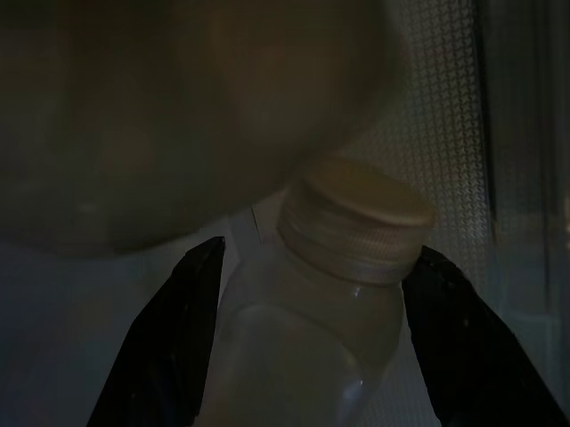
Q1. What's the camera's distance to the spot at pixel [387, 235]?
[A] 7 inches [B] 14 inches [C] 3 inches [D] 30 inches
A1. [C]

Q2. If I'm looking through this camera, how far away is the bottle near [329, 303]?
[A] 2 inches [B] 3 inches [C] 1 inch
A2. [B]

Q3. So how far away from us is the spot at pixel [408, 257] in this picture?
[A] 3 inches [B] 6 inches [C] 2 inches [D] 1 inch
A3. [A]

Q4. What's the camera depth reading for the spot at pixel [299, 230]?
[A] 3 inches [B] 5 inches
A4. [A]

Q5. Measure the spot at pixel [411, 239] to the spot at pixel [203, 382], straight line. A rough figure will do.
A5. 2 inches.

